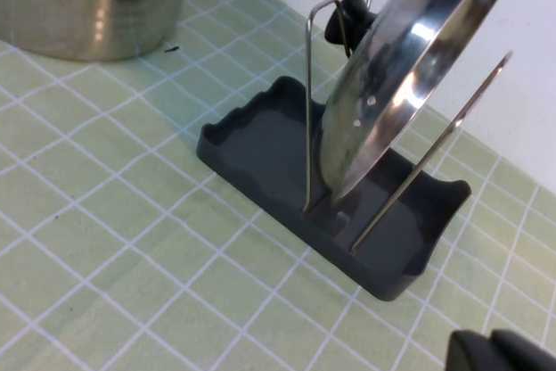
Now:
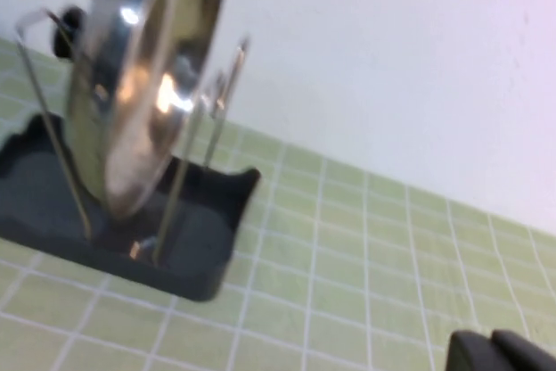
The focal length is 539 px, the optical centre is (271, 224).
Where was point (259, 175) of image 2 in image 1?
[470, 190]
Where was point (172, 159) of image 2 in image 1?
[388, 150]
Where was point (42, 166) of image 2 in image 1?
[276, 127]
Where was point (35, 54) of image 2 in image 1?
[289, 11]
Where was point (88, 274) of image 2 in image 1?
[293, 241]
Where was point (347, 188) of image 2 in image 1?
[552, 226]
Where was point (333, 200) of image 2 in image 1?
[534, 234]
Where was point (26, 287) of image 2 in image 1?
[244, 237]
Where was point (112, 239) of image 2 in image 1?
[319, 214]
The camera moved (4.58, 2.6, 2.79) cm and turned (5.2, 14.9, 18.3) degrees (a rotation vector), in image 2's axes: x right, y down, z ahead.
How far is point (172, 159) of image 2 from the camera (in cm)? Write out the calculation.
Same point in image 1: (388, 150)
Lens distortion: small
With the camera's turn undone = (388, 150) rotated by (-5.2, -14.9, -18.3) degrees = (227, 190)
Parallax in x = 227 - 172 = 55 px
Pixels from centre = 227 - 271 = -44 px
Depth = (focal length * move right - pixels from centre * move ahead) / parallax = (539 * 4.58 - (-44) * 2.79) / 55 = (2468.62 - (-122.76)) / 55 = 2591.38 / 55 = 47.1 cm
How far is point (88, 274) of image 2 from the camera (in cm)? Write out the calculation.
Same point in image 1: (293, 241)
Lens distortion: small
With the camera's turn undone = (293, 241) rotated by (-5.2, -14.9, -18.3) degrees = (165, 305)
Parallax in x = 165 - 88 = 77 px
Pixels from centre = 165 - 271 = -106 px
Depth = (focal length * move right - pixels from centre * move ahead) / parallax = (539 * 4.58 - (-106) * 2.79) / 77 = (2468.62 - (-295.74)) / 77 = 2764.36 / 77 = 35.9 cm
